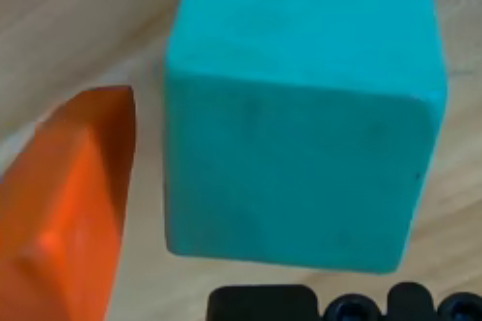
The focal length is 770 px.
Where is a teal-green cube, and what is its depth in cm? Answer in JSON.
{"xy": [306, 70], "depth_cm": 10.8}
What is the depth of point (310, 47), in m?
0.112
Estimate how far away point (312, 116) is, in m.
0.109
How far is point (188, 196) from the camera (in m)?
0.119
